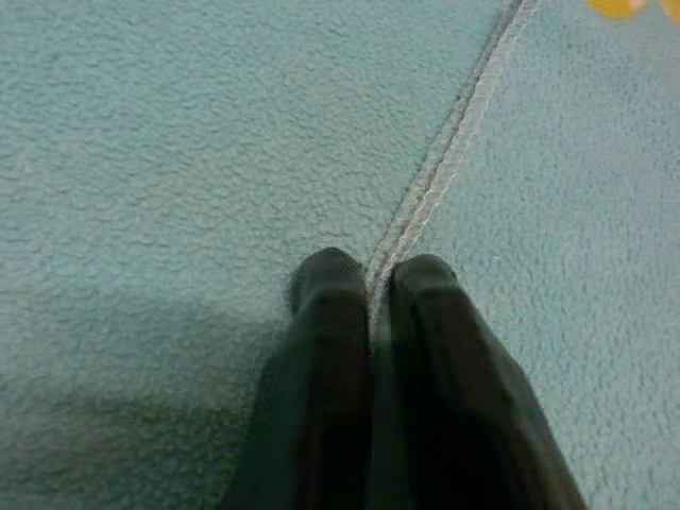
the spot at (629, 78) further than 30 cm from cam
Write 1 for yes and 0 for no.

0

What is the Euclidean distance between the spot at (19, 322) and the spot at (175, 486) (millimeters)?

That's roughly 41 mm.

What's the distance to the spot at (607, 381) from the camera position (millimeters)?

Close to 107 mm.

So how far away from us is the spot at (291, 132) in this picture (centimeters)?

I'd estimate 10.6 cm.

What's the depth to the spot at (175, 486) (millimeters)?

About 75 mm.

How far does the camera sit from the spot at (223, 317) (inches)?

About 3.5 in from the camera.

